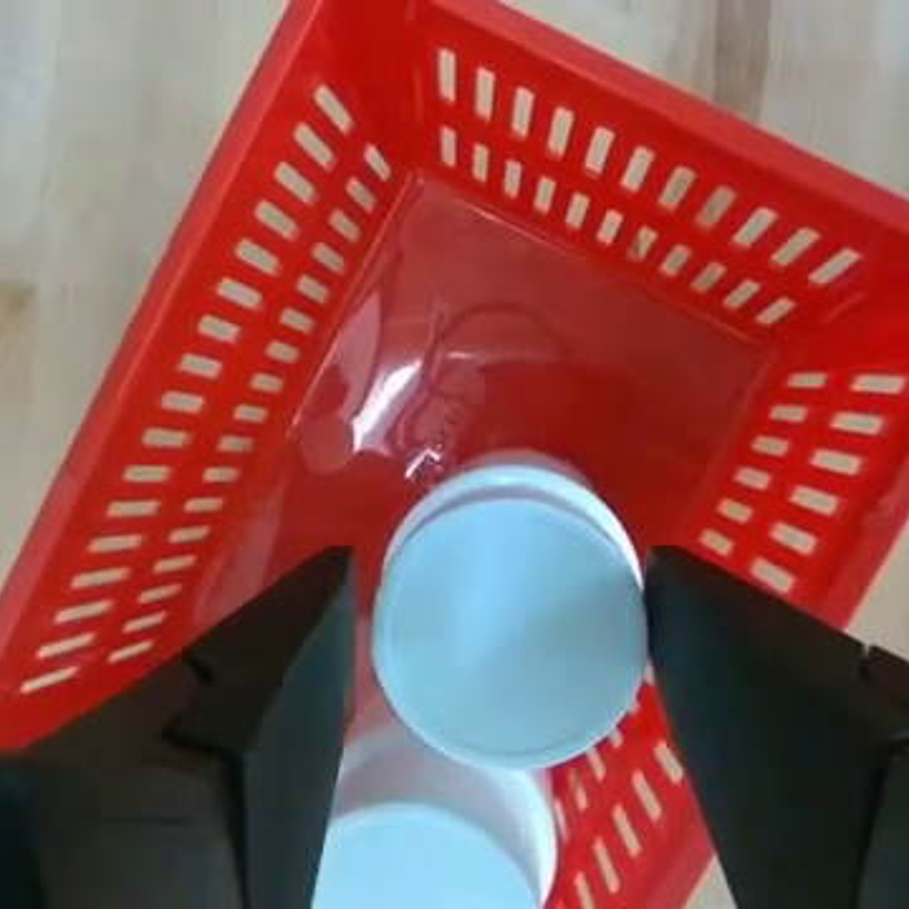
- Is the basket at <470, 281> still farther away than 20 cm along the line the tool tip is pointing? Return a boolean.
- false
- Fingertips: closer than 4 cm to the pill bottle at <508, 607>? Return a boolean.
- true
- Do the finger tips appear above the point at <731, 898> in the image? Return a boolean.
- true
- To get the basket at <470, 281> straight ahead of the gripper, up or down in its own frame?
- up
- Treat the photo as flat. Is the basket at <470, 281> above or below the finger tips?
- above
